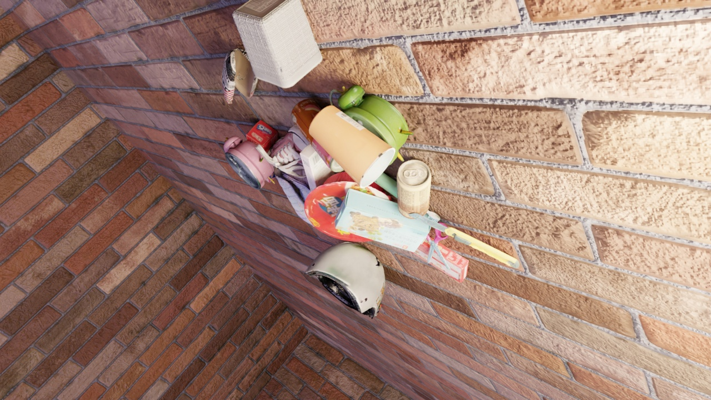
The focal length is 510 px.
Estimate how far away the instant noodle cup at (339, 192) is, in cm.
105.5
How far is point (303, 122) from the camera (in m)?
0.90
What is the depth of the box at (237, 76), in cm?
104.2
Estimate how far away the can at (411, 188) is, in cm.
90.3
